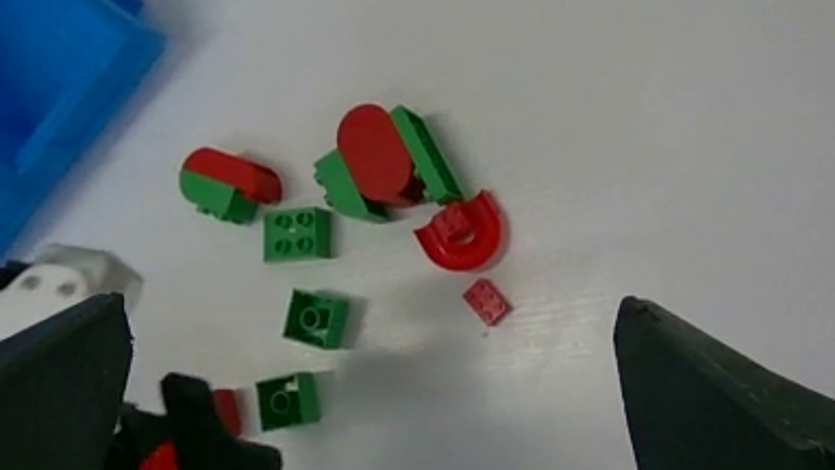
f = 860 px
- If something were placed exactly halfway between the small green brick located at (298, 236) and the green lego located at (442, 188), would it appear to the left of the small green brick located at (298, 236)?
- No
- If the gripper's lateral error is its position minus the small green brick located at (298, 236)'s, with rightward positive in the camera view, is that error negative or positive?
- Positive
